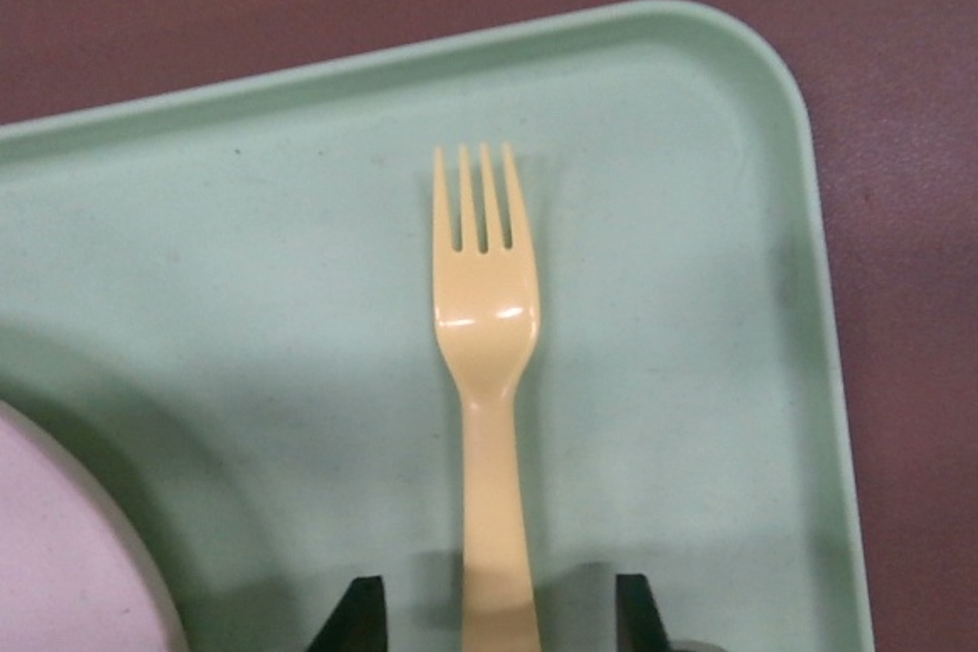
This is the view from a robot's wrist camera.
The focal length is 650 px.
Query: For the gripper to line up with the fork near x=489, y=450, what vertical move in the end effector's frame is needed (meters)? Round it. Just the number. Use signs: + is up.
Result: 0.04
